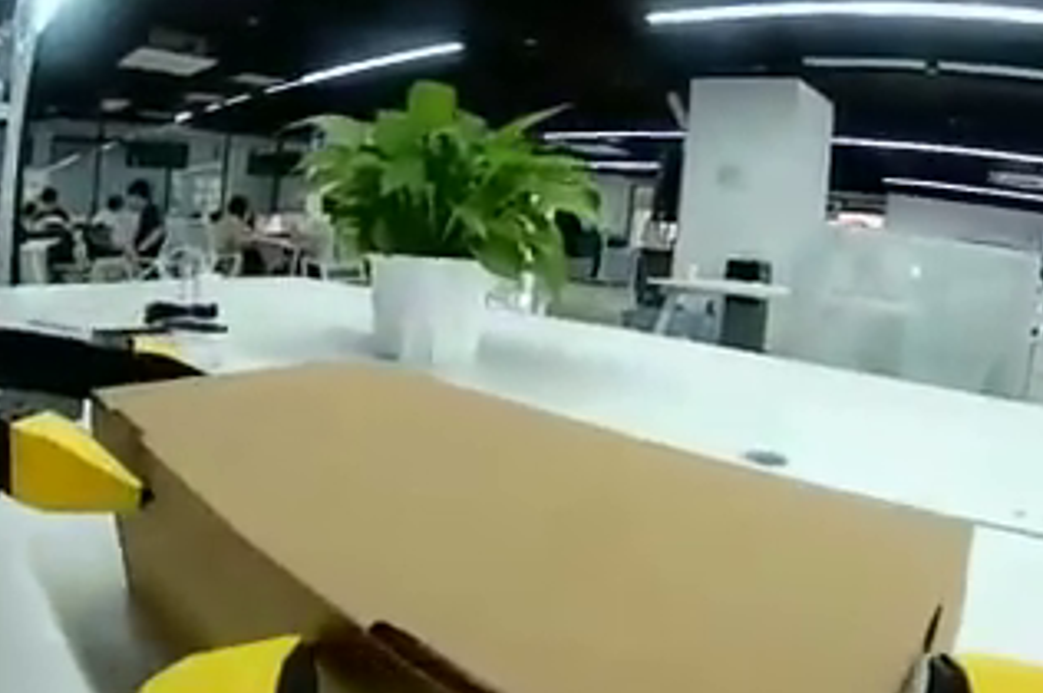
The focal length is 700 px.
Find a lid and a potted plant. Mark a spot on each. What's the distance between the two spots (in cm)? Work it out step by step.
Lid: pixel (701, 625), depth ≈ 12.1 cm
Potted plant: pixel (453, 202), depth ≈ 75.8 cm
Offset across the image ≈ 28.0 cm
Depth offset = 75.8 − 12.1 = 63.7 cm
Total distance = √(offset across the image² + depth offset²) = √(28.0² + 63.7²) = 69.6 cm
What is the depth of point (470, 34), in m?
4.682
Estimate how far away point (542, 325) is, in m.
1.261
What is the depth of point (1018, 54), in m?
3.856
